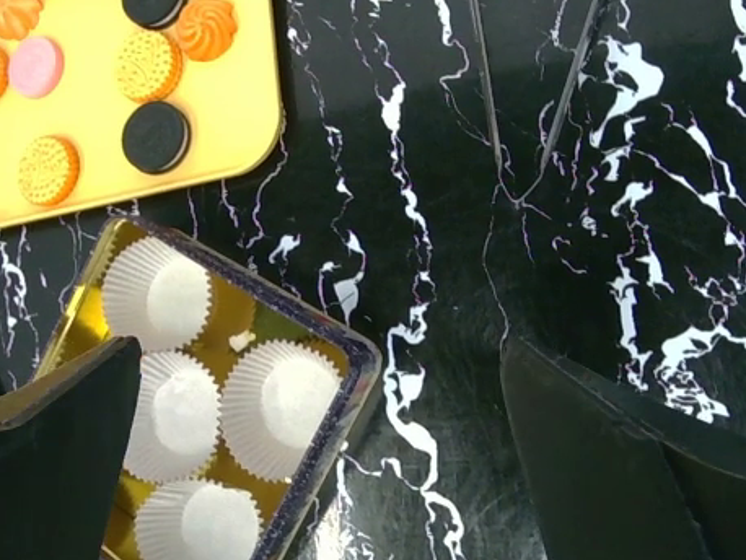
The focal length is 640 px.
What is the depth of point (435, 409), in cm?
34.2
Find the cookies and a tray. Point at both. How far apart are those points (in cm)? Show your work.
Cookies: pixel (147, 64), depth ≈ 41.2 cm
Tray: pixel (230, 118), depth ≈ 40.0 cm
Offset in the image plane ≈ 6.8 cm
Depth offset = 41.2 - 40.0 = 1.2 cm
Straight-line distance = √(offset in the image plane² + depth offset²) = √(6.8² + 1.2²) = 6.9 cm
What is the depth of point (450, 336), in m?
0.343
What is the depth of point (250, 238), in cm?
39.0
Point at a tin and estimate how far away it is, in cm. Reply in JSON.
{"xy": [336, 427], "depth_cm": 31.6}
